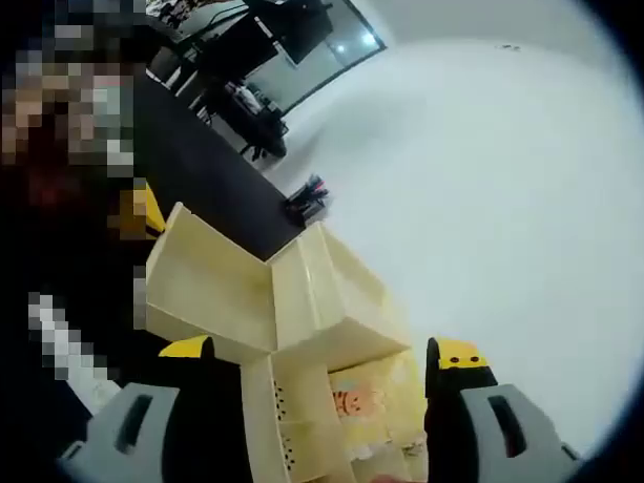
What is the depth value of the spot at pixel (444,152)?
Roughly 50.8 cm.

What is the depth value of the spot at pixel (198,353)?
Roughly 8.6 cm.

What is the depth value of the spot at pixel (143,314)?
Roughly 12.9 cm.

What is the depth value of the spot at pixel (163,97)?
Roughly 37.0 cm.

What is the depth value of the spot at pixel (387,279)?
Roughly 43.0 cm.

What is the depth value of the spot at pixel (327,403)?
Roughly 19.6 cm.

